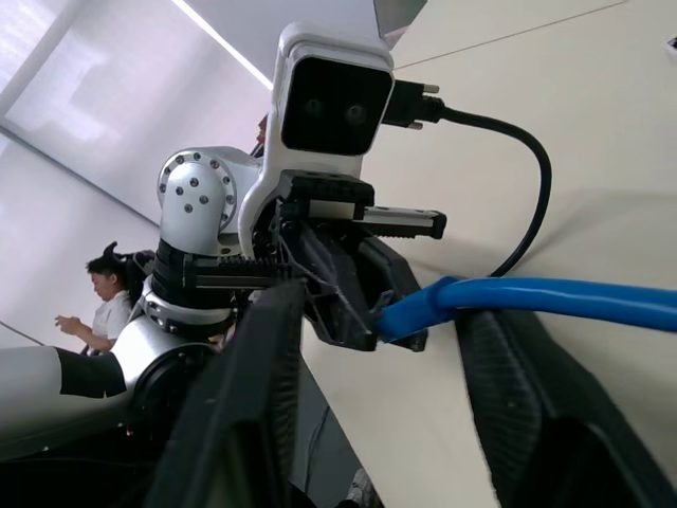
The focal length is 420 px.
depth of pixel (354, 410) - 28.1 cm
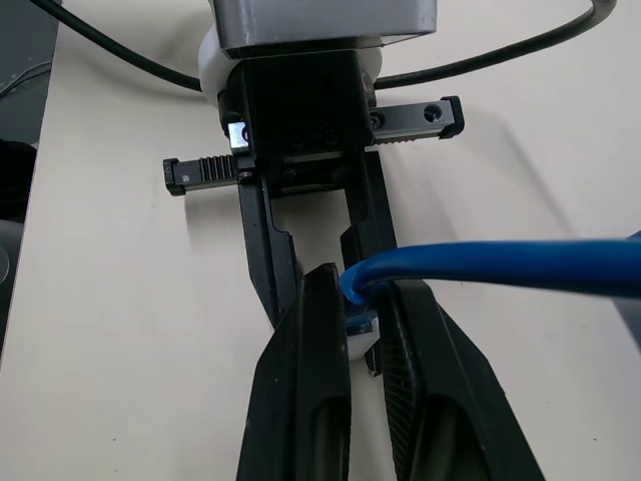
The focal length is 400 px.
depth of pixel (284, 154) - 10.9 cm
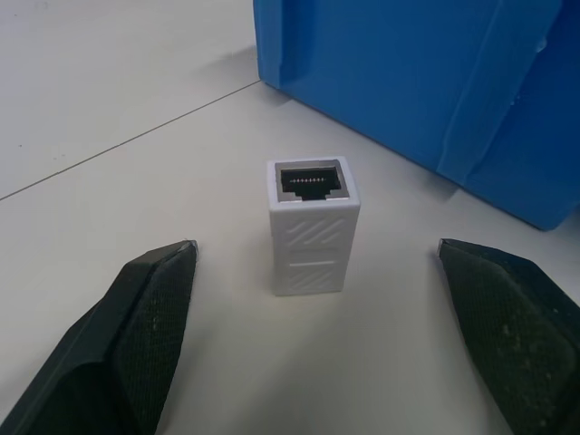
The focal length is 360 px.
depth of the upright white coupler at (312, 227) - 8.2 cm
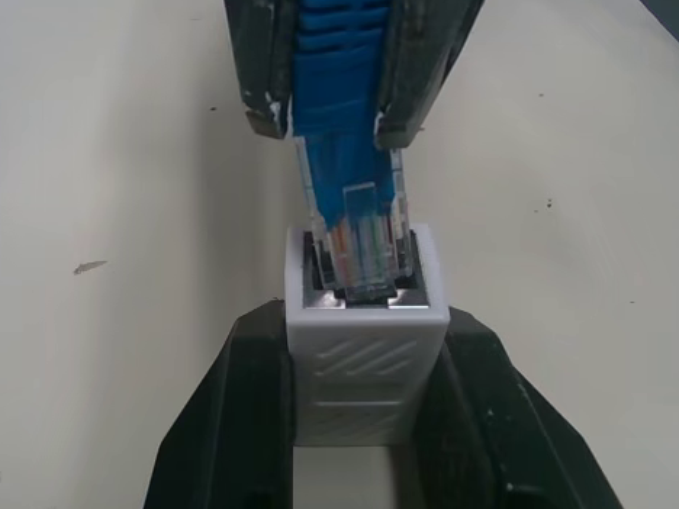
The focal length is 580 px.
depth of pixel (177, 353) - 10.4 cm
